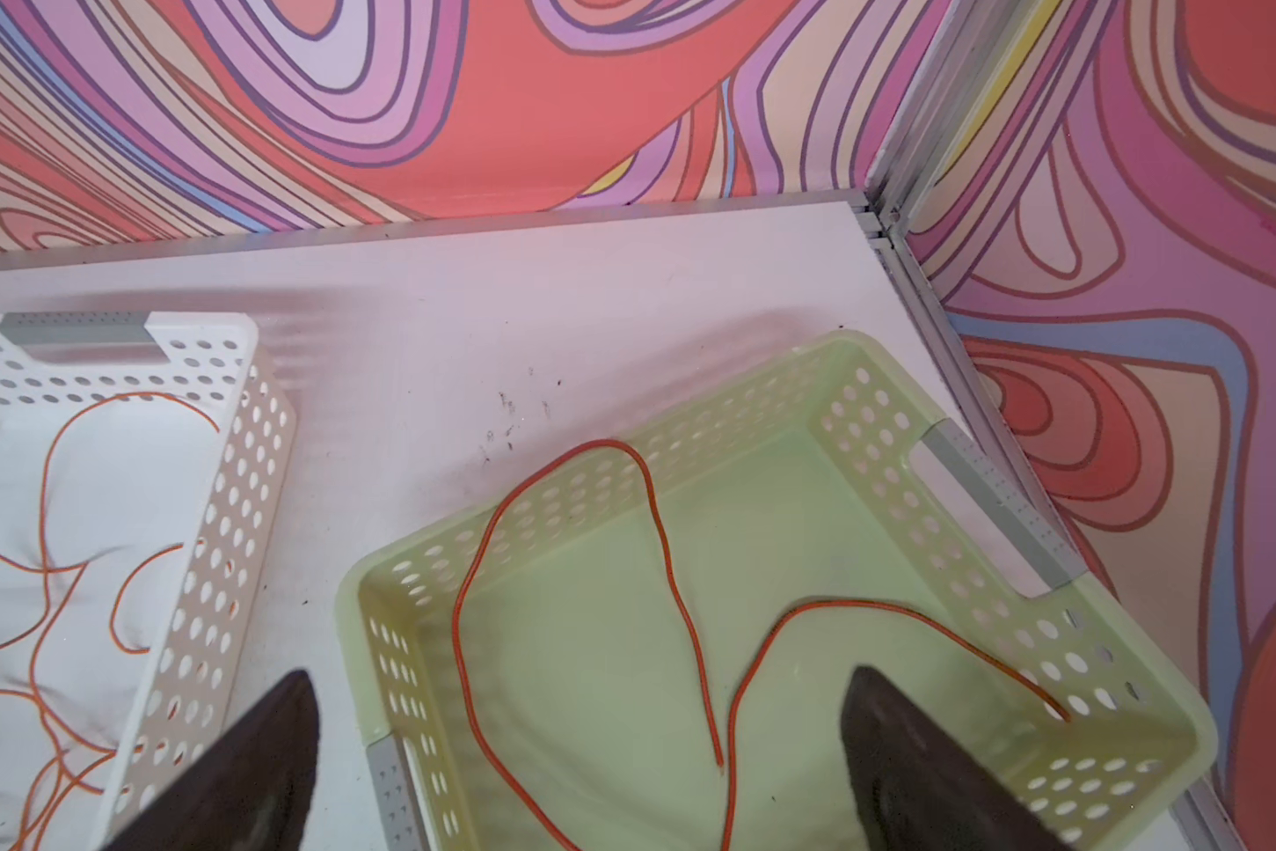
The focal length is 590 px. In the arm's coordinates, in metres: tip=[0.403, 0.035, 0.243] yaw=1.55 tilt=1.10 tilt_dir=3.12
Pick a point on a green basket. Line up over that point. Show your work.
Green basket: at (757, 408)
Spot straight below the gripper: (565, 782)
Error right in the image ≈ 0.110 m
Error up in the image ≈ 0.163 m
Image right, in the arm's axes = (cos(yaw), sin(yaw)) = (cos(1.55), sin(1.55)) = (0.021, 1.000)
Image up, in the arm's axes = (-sin(yaw), cos(yaw)) = (-1.000, 0.021)
Move = error right × image right + error up × image up = 0.110 × (0.021, 1.000) + 0.163 × (-1.000, 0.021) = (-0.161, 0.113) m
Goal = tip + move = (0.403, 0.035) + (-0.161, 0.113) = (0.242, 0.148) m
Distance to move = √((-0.161)² + 0.113²) = 0.197 m
Lined up before moving (within 0.02 m)? 0.197 ≥ 0.02, so no
